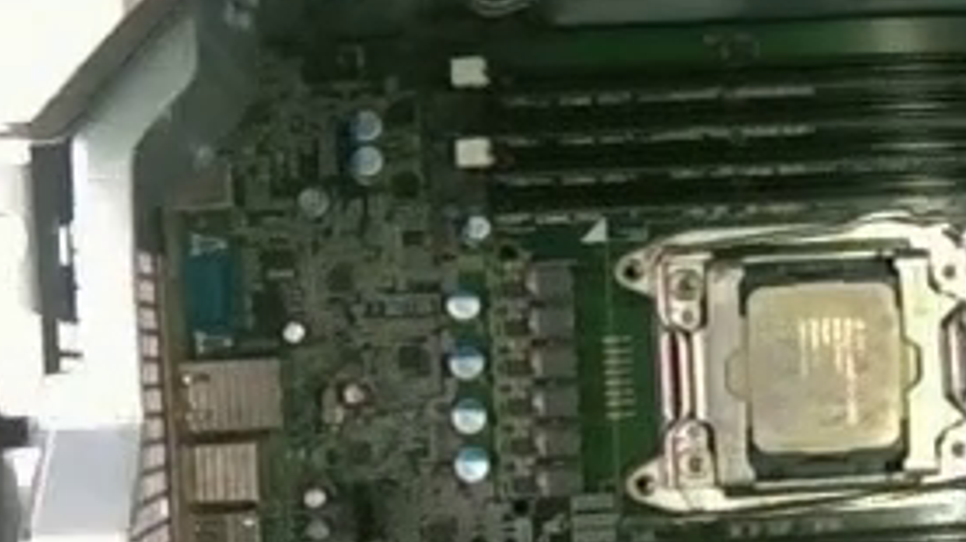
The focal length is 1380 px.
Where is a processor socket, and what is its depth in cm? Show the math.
Pixel: (817, 375)
Opposite edges: (808, 228), (822, 504)
Span in pixels = sqrt((822 - 808)**2 + (504 - 228)**2) = 276 px
Real span ~ 7.2 cm
Distance = focal length * real span / span in pixels = 1380 * 7.2 / 276 = 36.0 cm
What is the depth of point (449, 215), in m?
0.355
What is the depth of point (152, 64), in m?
0.221
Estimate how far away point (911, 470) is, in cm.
35.7
